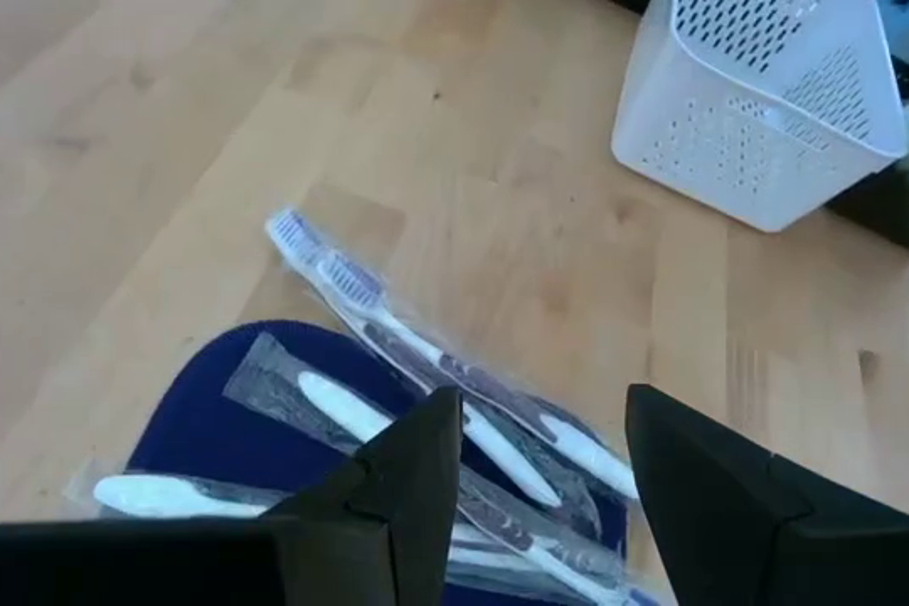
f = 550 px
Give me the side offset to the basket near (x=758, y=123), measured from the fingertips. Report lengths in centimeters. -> I'd say 12.9cm right.
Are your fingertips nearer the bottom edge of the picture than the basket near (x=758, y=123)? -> Yes.
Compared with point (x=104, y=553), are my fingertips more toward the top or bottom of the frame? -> The fingertips are nearer the top of the frame than point (x=104, y=553).
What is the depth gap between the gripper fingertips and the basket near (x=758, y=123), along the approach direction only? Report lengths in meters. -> Around 0.203m to go.
